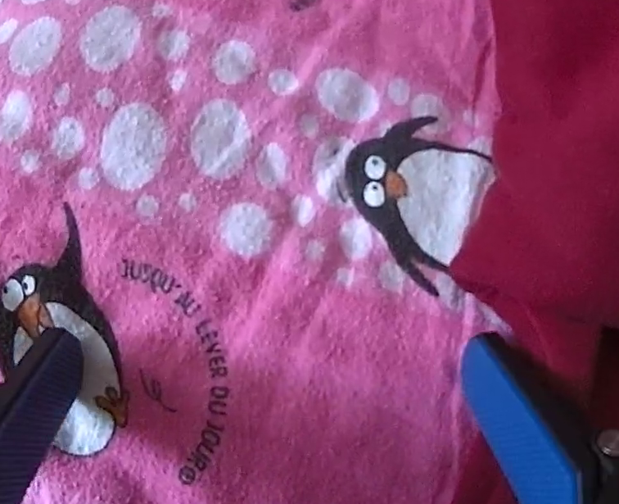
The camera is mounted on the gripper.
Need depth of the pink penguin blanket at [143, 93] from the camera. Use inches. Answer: ~5.1in
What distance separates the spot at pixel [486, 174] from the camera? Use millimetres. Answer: ~140mm
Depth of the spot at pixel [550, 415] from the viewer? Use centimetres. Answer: ~8.1cm
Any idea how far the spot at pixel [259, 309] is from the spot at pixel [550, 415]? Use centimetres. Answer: ~7.1cm
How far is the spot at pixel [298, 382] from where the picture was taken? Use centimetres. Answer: ~11.7cm
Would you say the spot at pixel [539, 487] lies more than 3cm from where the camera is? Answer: Yes
